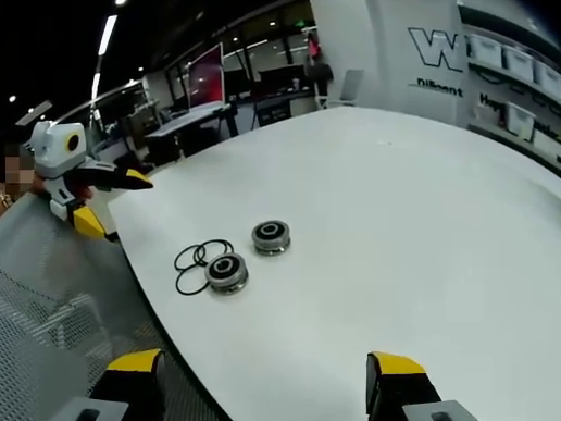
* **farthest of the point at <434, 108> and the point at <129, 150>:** The point at <129, 150>
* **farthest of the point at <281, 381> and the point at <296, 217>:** The point at <296, 217>
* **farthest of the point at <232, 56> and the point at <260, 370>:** The point at <232, 56>
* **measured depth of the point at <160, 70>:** 396 centimetres
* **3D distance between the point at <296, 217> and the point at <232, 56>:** 443 centimetres
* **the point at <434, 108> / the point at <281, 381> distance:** 136 centimetres
